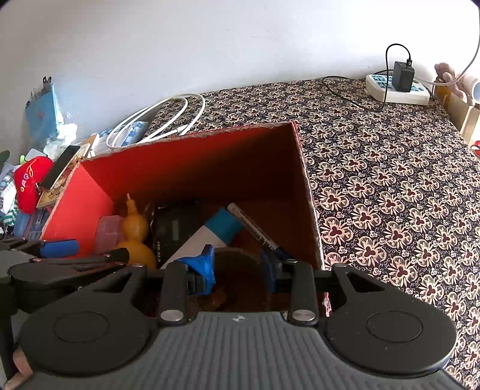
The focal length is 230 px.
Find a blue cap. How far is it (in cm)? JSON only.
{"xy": [224, 225], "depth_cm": 25.1}
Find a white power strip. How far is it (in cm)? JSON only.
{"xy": [419, 95], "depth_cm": 35.7}
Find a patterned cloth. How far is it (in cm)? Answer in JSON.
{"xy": [395, 176], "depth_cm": 28.6}
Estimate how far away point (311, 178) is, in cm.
31.9
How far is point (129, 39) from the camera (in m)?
0.433
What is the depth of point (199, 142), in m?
0.233
